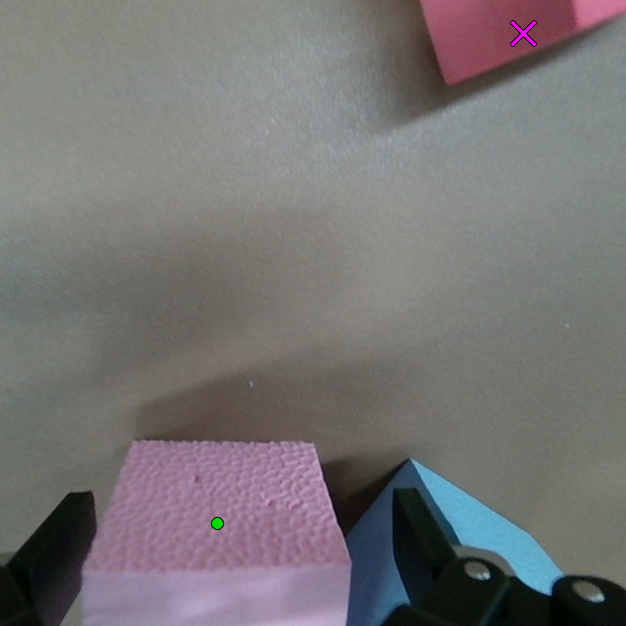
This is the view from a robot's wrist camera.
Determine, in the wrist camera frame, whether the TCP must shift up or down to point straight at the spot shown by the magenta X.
Up
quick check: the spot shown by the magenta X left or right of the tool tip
Right
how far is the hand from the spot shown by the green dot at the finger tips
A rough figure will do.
0.04 metres
